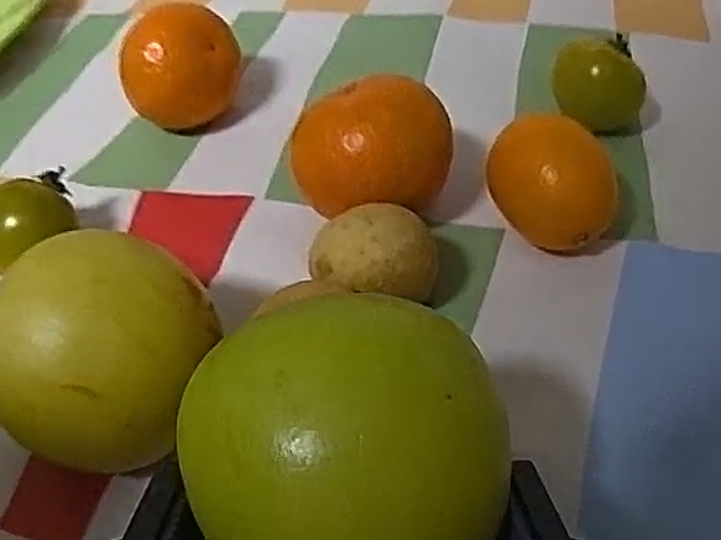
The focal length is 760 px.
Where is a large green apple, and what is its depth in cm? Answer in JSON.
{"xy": [343, 457], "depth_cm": 9.1}
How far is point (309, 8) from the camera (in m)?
0.298
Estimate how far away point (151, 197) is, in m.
0.221
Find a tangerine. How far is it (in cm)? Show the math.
Position in the image: (554, 183)
Edge pixels: (502, 130), (604, 232)
Apparent size = √((604 - 502)² + (232 - 130)²) = 144 px
True size ≈ 3.6 cm
Distance = focal length · true size / apparent size = 760 · 3.6 / 144 = 19.0 cm
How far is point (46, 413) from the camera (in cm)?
13.0
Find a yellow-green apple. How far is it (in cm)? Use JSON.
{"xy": [97, 351], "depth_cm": 12.9}
